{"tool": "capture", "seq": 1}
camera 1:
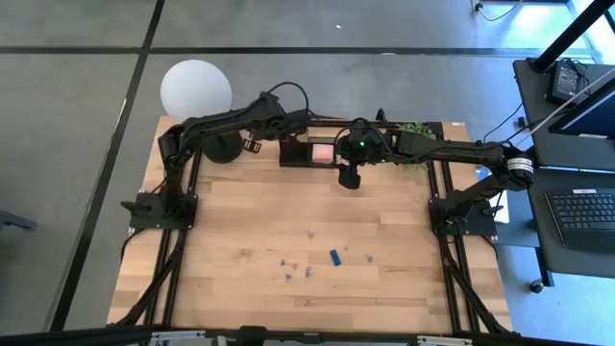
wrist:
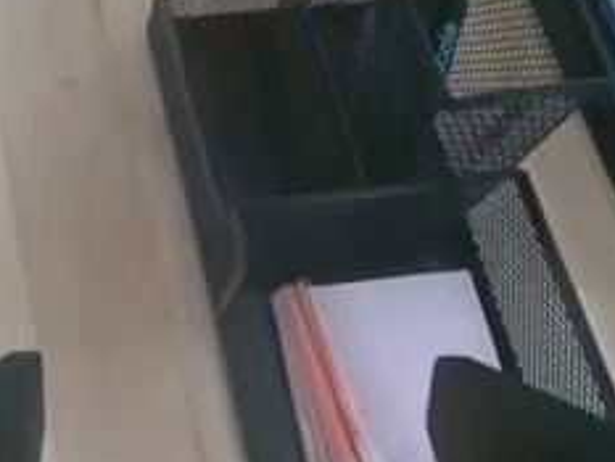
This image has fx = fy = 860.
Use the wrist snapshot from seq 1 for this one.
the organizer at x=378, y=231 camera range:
30 cm
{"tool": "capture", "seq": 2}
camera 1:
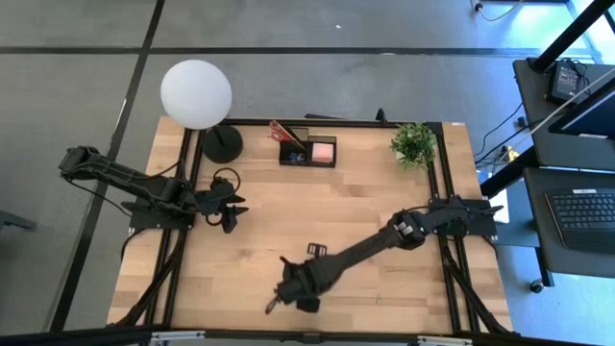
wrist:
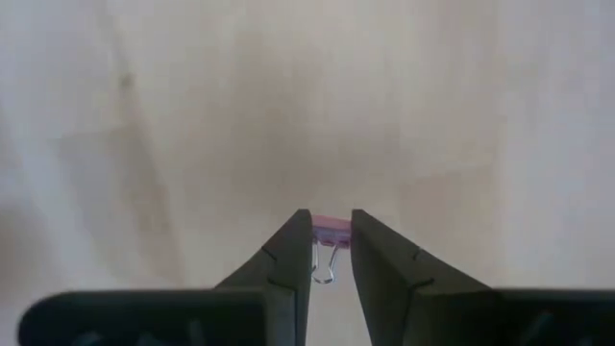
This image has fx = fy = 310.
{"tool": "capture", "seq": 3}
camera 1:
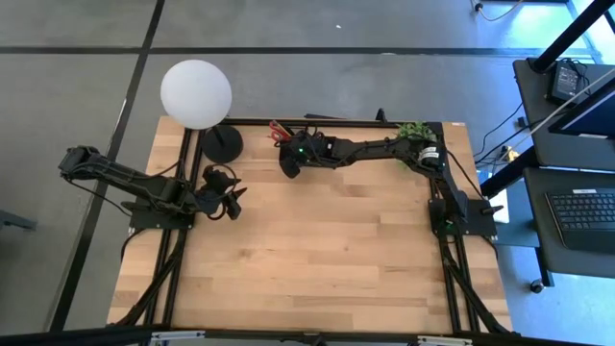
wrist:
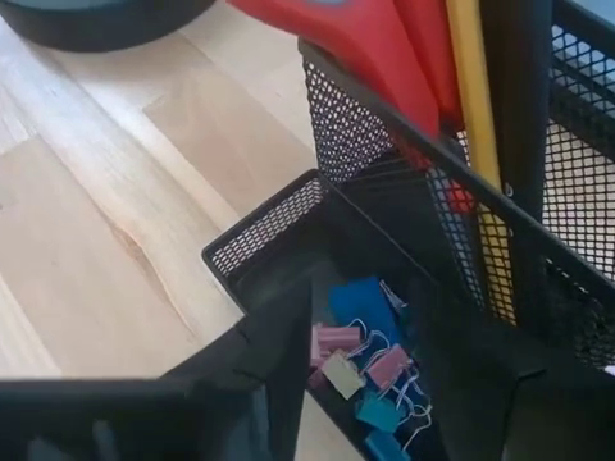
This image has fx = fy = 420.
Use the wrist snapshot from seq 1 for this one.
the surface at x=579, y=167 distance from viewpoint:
37 cm
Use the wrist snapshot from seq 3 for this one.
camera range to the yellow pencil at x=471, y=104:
11 cm
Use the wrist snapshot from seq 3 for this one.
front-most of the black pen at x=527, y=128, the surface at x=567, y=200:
The black pen at x=527, y=128
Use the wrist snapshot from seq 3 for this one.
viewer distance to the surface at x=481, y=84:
10 cm
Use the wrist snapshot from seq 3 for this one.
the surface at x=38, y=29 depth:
24 cm
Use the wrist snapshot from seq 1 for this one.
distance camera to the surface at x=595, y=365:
28 cm
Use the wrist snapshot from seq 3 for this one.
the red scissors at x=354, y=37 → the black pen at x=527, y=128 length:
5 cm
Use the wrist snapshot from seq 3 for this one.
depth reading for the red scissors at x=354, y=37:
9 cm
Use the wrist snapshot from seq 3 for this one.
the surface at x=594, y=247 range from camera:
17 cm
